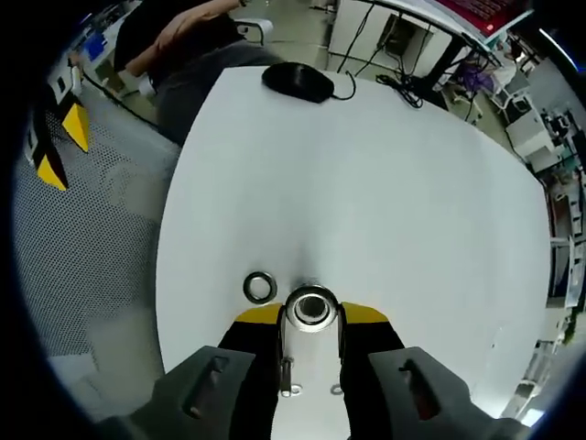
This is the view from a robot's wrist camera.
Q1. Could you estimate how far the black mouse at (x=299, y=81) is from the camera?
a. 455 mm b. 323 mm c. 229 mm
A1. c. 229 mm

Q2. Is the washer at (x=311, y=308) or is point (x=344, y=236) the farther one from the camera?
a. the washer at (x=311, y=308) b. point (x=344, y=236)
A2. b. point (x=344, y=236)

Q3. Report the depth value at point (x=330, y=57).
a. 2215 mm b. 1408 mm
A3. b. 1408 mm

